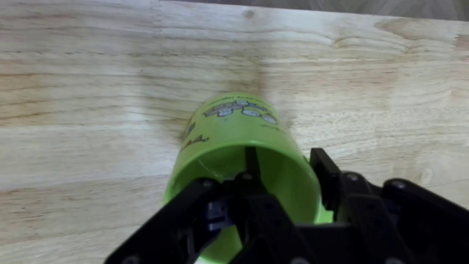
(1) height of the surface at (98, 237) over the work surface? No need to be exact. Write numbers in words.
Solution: Zero inches.
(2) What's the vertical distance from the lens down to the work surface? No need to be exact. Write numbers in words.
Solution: Eight inches.
